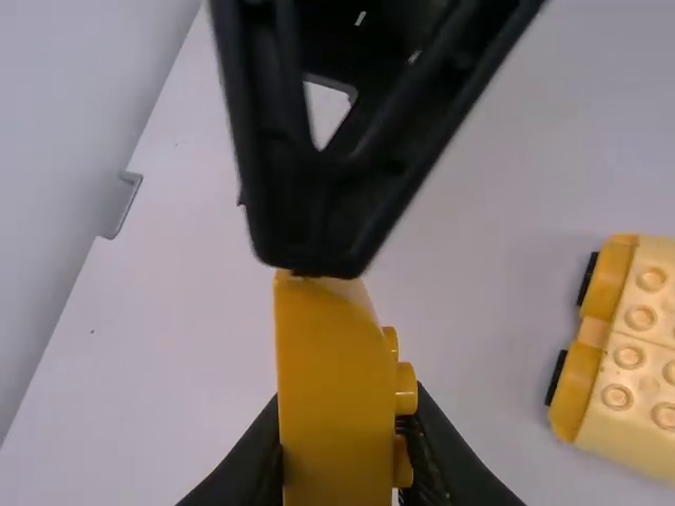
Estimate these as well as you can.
Let me know the depth of the spot at (446, 335). Use cm.
Answer:
22.2 centimetres
Let me know the depth of the spot at (165, 377). Use cm.
Answer:
29.6 centimetres
Let me know the depth of the spot at (621, 332). Use cm.
Answer:
15.6 centimetres
Let me know the depth of the yellow brick at (336, 412). Use cm.
Answer:
6.2 centimetres
